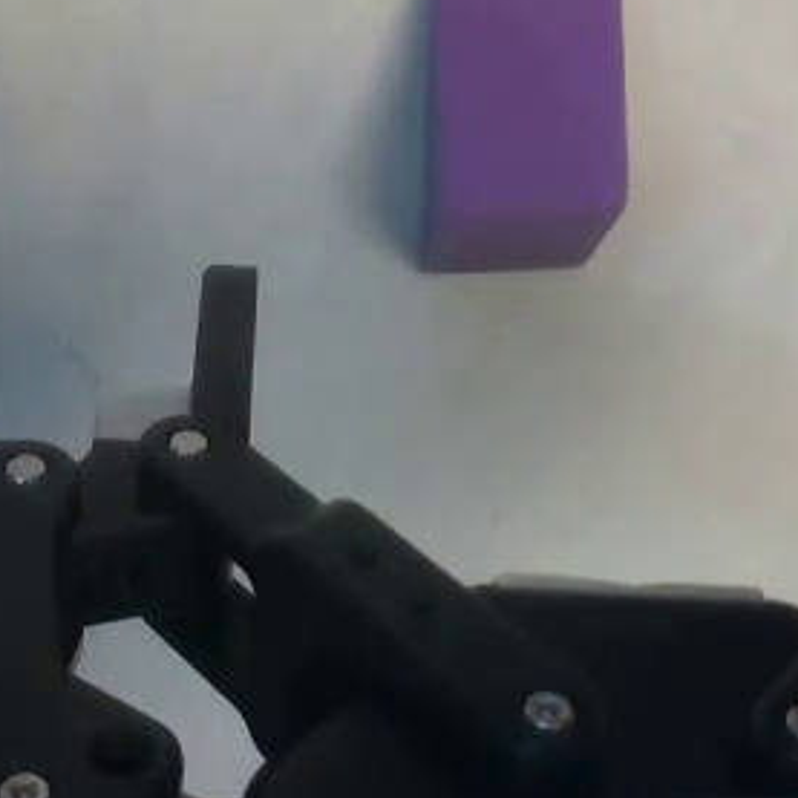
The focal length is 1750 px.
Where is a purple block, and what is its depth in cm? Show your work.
Position in the image: (528, 108)
Endpoints: (433, 103), (623, 103)
Span in pixels = 623 - 433 = 190 px
Real span ≈ 2.8 cm
Depth = focal length × real span / span in pixels = 1750 × 2.8 / 190 = 25.8 cm
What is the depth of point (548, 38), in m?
0.264
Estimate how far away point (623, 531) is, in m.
0.348
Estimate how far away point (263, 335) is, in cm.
31.4
